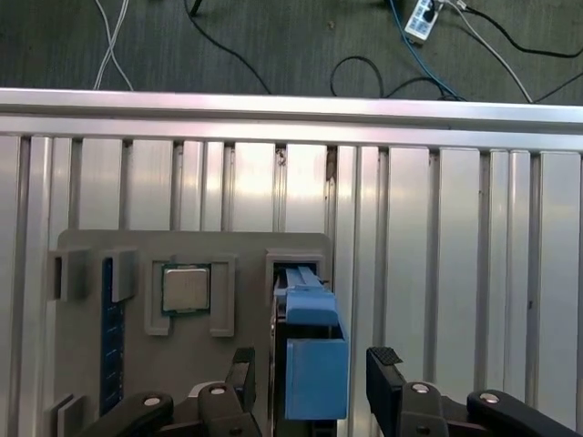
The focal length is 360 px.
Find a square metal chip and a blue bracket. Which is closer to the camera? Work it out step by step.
Square metal chip: pixel (185, 290), depth ≈ 26.0 cm
Blue bracket: pixel (316, 361), depth ≈ 11.9 cm
Compare the depths: 11.9 < 26.0
Closer to the camera: blue bracket
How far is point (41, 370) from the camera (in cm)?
27.7
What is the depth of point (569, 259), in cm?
28.0
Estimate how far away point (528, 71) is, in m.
1.139
